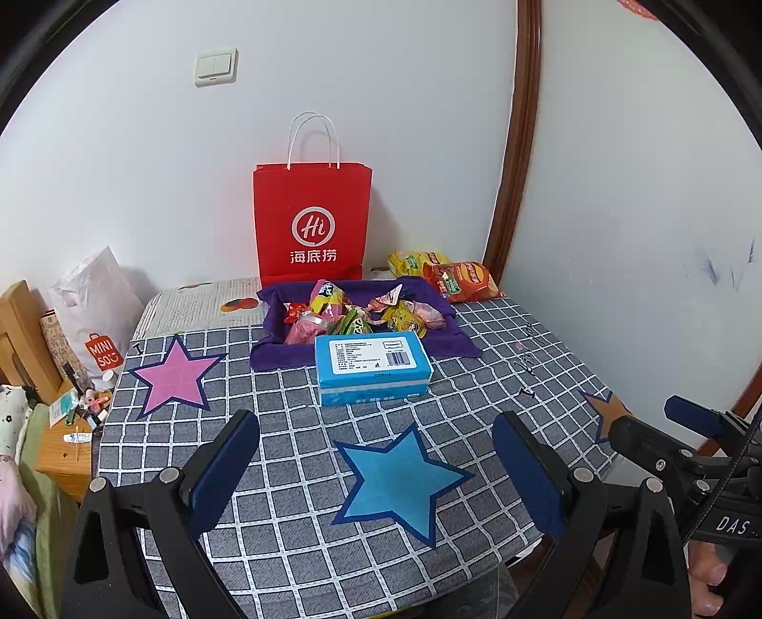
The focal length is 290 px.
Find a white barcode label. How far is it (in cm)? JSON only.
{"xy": [353, 355], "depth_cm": 39.8}
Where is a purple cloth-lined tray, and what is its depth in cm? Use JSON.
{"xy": [271, 353], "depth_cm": 42.7}
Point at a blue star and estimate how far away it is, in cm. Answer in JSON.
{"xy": [400, 484], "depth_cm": 30.6}
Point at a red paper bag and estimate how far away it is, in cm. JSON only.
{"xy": [310, 209], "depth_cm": 51.1}
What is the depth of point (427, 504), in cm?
28.8
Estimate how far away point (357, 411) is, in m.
0.39
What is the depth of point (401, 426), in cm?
38.3
